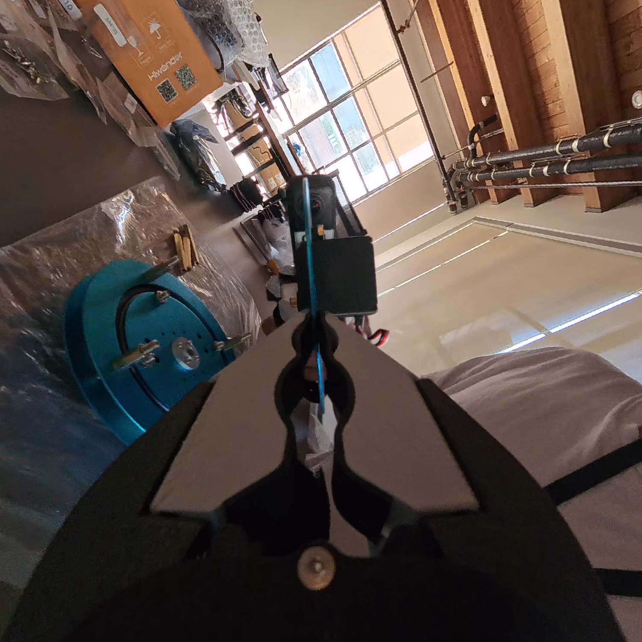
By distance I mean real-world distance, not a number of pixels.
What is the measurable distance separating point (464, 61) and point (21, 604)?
6.390 meters

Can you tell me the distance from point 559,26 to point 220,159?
12.842ft

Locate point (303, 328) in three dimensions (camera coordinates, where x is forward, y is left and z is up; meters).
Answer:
(0.119, 0.006, -0.004)

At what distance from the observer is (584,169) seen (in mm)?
3075

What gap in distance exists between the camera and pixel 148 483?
6.5cm

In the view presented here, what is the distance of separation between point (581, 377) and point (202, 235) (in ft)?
1.362

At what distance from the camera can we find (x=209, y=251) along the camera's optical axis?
37.1 centimetres

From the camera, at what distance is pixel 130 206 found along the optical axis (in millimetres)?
273

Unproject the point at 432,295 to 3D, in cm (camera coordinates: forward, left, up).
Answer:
(395.0, -126.7, 25.7)

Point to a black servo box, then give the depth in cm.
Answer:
(340, 276), 18.0 cm

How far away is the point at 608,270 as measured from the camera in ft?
8.667

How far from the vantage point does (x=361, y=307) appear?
0.180 metres

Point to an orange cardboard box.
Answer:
(124, 18)

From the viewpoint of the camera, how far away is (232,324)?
339mm

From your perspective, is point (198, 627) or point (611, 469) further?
point (611, 469)

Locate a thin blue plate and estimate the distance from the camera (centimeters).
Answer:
(310, 263), 15.4 centimeters

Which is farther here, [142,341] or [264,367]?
[142,341]

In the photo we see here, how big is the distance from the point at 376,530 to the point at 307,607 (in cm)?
2.9

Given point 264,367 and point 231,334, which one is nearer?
point 264,367

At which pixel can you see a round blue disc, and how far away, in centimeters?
(124, 347), 15.9 centimeters

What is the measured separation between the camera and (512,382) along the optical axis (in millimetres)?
365
